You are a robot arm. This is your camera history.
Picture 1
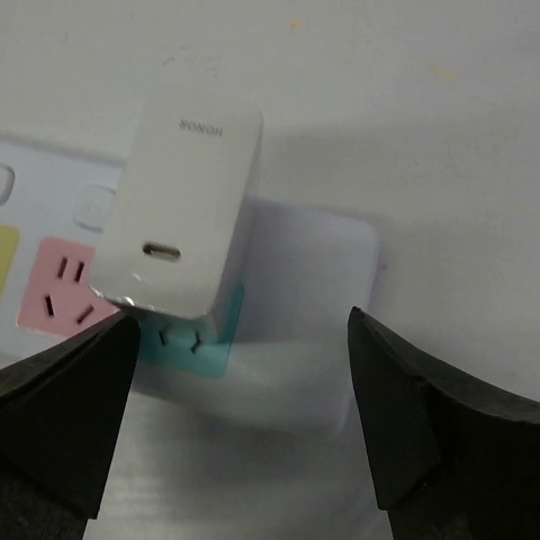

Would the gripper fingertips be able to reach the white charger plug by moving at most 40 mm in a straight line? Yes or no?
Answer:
No
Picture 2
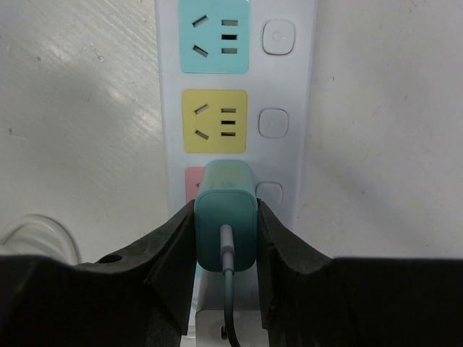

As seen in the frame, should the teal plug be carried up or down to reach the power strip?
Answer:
Up
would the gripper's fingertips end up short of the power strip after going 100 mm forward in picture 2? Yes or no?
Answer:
No
